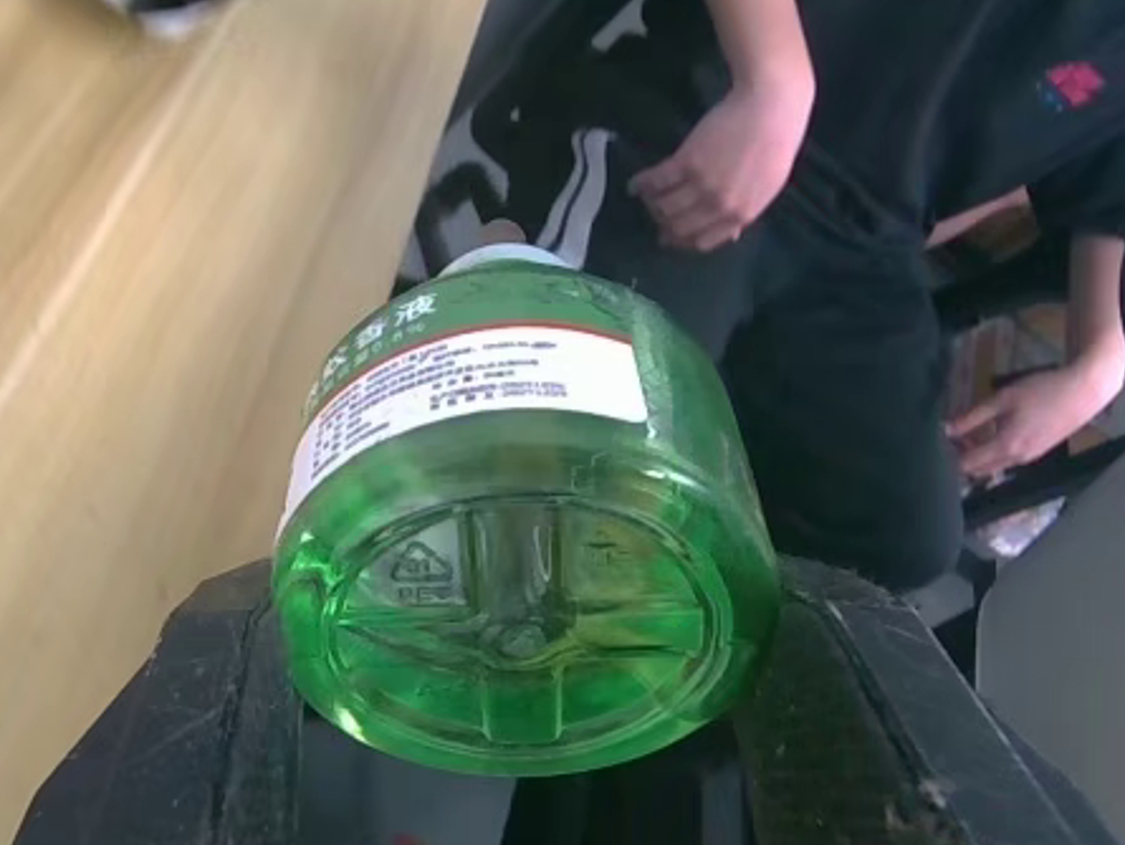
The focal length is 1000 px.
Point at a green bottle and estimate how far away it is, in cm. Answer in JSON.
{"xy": [527, 570], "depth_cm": 8.5}
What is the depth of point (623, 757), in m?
0.098
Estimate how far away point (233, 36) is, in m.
0.399
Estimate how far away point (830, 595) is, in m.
0.079
